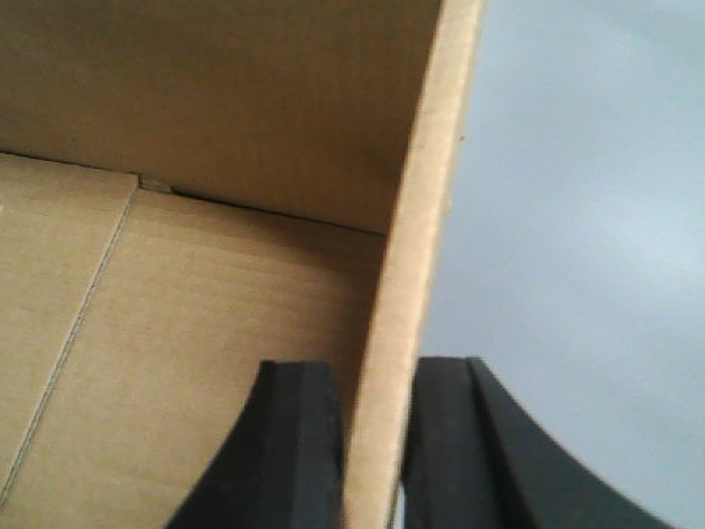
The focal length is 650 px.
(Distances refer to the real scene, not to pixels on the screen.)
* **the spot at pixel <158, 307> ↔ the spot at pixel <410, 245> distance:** 23.6cm
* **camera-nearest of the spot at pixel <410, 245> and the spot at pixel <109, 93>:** the spot at pixel <410, 245>
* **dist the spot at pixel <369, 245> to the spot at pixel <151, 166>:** 11.4cm
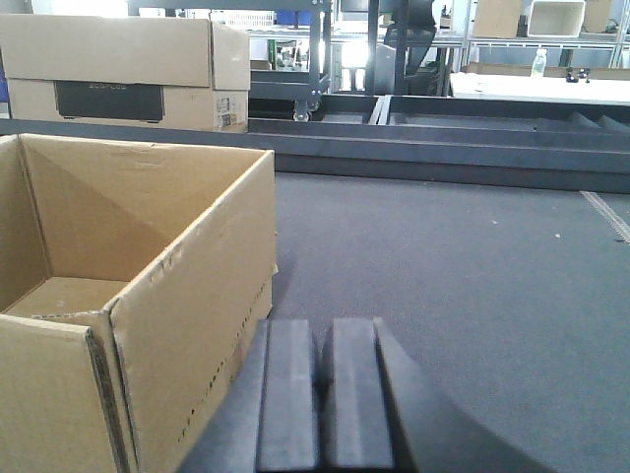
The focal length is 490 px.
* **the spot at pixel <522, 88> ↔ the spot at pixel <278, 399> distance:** 238.6cm
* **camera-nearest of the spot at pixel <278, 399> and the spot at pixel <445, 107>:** the spot at pixel <278, 399>
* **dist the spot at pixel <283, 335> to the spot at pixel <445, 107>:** 189.9cm
